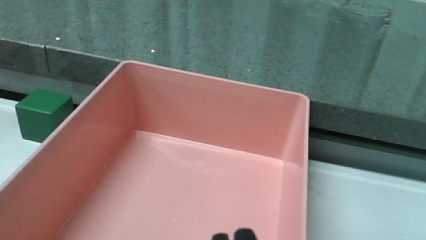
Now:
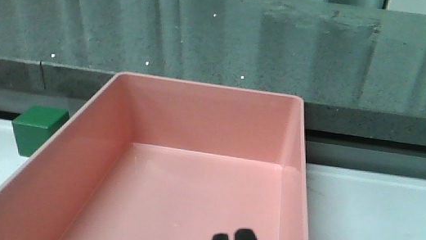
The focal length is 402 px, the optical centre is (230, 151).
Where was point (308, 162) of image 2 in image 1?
[310, 159]
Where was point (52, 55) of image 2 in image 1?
[57, 38]
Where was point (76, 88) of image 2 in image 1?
[80, 73]
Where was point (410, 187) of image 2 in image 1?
[411, 189]
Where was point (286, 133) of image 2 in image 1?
[290, 130]
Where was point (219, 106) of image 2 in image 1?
[224, 100]
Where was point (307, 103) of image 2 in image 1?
[312, 102]
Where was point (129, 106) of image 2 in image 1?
[133, 95]
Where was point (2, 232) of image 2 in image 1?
[5, 227]
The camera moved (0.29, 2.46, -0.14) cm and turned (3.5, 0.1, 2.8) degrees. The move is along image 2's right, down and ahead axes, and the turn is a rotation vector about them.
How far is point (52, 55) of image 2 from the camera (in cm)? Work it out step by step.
Same point in image 1: (57, 38)
Lens distortion: small
Corrected for the turn = (57, 38) rotated by (-3.5, -0.1, -2.8) degrees = (54, 72)
Shift in y = 72 - 55 = 17 px
Pixels from centre = 72 - 151 = -79 px
Depth = (focal length * move down - pixels from centre * move ahead) / shift = (402 * 2.46 - (-79) * (-0.14)) / 17 = (988.92 - 11.06) / 17 = 977.86 / 17 = 57.5 cm
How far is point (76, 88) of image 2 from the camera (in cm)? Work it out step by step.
Same point in image 1: (80, 73)
Lens distortion: small
Corrected for the turn = (80, 73) rotated by (-3.5, -0.1, -2.8) degrees = (78, 106)
Shift in y = 106 - 88 = 18 px
Pixels from centre = 106 - 151 = -45 px
Depth = (focal length * move down - pixels from centre * move ahead) / shift = (402 * 2.46 - (-45) * (-0.14)) / 18 = (988.92 - 6.3) / 18 = 982.62 / 18 = 54.6 cm
